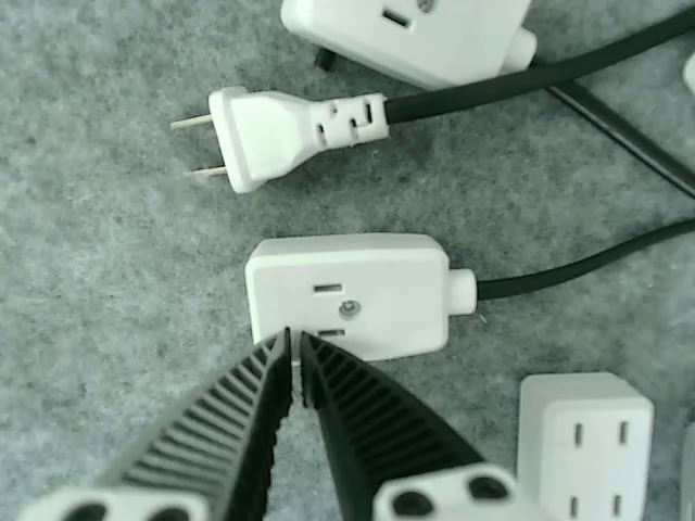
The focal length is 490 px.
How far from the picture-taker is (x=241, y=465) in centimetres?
7.9

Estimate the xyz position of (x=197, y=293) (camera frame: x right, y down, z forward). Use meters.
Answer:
(-0.042, 0.009, 0.138)

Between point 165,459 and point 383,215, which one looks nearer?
point 165,459

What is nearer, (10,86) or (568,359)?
(10,86)

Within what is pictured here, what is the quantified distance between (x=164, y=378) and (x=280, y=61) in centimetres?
9.4

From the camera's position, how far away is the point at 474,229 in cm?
13.6

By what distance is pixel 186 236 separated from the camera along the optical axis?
0.134 meters

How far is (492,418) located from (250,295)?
8.5 centimetres

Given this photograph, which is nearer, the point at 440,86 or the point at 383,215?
the point at 440,86

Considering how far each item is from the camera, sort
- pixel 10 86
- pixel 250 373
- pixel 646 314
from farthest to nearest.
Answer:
pixel 646 314 → pixel 10 86 → pixel 250 373

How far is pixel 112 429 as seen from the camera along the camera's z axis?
148mm

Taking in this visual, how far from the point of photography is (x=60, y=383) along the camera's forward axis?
0.470 feet

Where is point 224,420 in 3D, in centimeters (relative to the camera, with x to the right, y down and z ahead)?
(-2.2, 2.9, 8.9)

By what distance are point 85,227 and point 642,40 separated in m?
0.151

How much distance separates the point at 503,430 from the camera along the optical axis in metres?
0.152

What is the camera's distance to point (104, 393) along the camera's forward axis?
14.5cm

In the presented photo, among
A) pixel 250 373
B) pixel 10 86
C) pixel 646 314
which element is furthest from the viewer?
pixel 646 314

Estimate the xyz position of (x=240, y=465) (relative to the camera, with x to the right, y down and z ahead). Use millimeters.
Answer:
(-17, 33, 79)

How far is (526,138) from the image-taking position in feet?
0.429

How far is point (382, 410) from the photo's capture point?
92 millimetres

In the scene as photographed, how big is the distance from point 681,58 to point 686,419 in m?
0.108

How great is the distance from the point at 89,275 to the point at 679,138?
0.164 meters

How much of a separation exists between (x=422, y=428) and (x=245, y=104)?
0.077 metres
